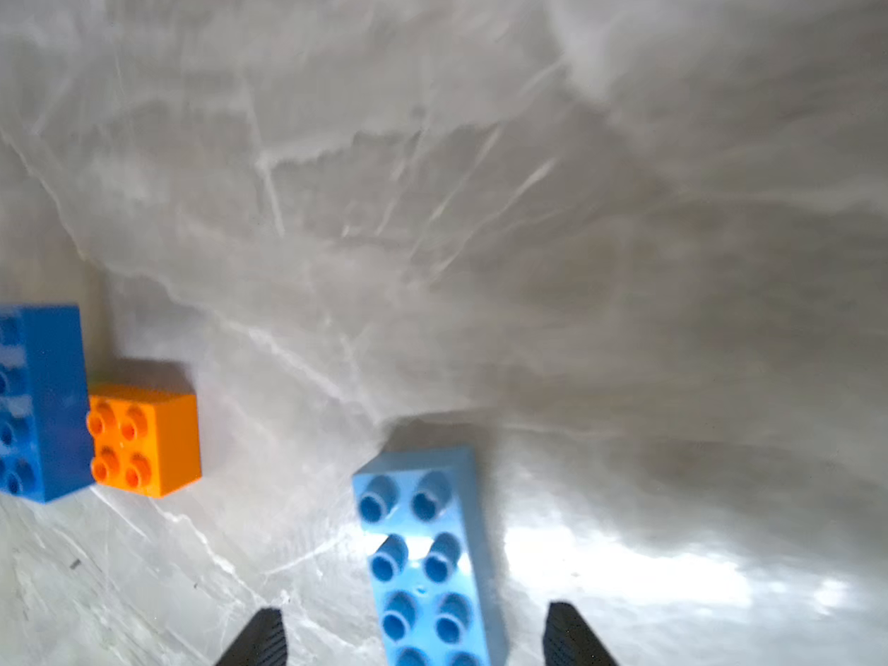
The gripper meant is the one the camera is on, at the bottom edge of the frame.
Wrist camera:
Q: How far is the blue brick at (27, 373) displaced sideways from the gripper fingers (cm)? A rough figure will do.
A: Estimate: 13 centimeters to the left.
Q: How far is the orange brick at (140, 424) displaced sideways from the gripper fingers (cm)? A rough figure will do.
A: Estimate: 9 centimeters to the left.
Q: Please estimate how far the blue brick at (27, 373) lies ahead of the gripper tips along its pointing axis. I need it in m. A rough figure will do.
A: 0.08 meters forward.
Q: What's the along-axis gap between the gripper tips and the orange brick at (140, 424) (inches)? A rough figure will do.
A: 3 inches forward.
